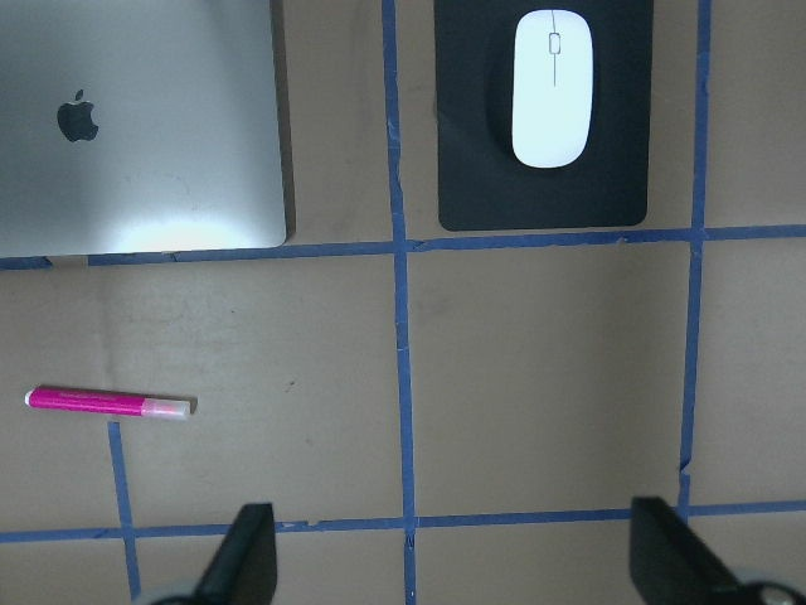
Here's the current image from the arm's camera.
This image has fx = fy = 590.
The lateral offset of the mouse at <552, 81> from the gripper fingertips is 3.7 in right.
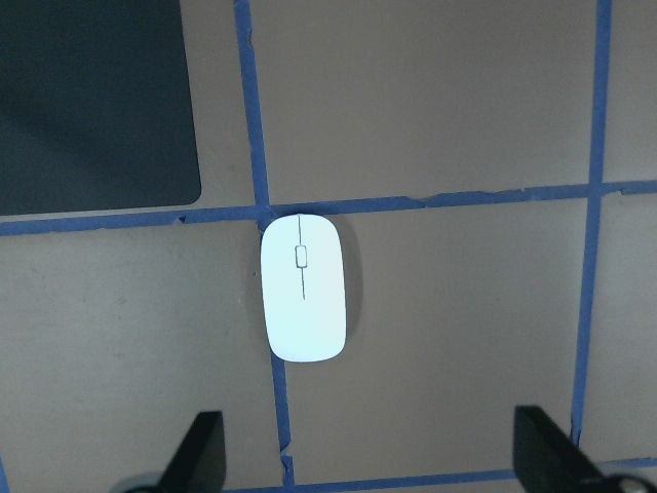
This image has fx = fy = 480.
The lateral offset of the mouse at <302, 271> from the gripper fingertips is 1.3 in left.
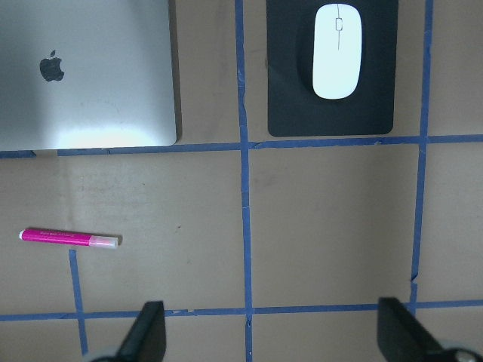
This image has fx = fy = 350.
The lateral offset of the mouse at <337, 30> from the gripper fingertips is 4.0 in right.
